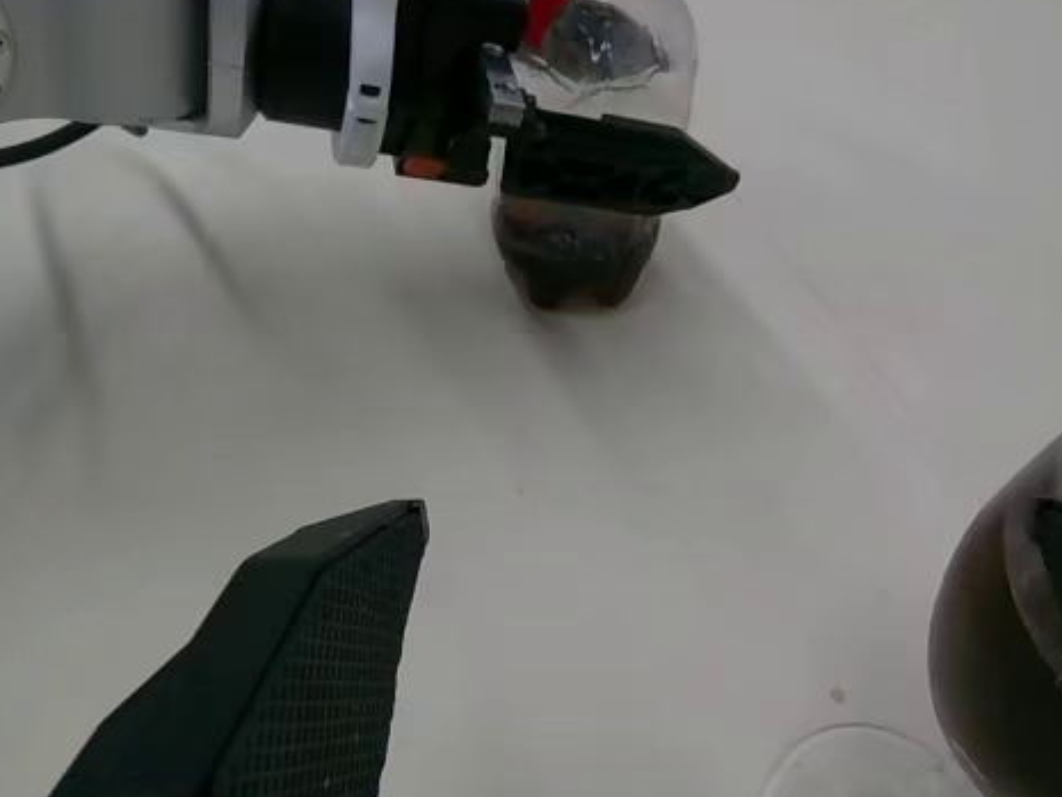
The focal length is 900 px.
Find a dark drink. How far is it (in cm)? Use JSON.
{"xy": [578, 263], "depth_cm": 33.3}
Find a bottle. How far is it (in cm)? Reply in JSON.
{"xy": [636, 60], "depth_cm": 28.0}
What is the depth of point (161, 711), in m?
0.061
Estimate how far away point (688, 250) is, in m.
0.389
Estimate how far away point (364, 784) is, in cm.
8.2
